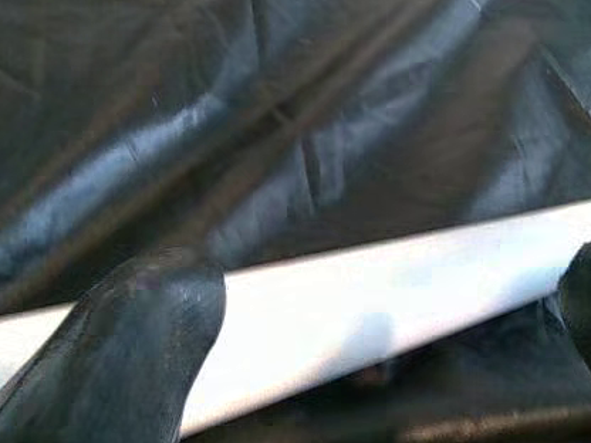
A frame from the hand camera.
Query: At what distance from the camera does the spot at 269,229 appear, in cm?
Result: Approx. 21.1cm
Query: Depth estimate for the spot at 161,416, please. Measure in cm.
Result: Approx. 8.1cm
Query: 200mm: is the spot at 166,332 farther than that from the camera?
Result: No
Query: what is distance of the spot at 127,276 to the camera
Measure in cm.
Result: Approx. 8.2cm
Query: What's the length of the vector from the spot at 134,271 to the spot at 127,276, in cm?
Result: Approx. 0.2cm
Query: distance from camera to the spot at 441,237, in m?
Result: Approx. 0.169m
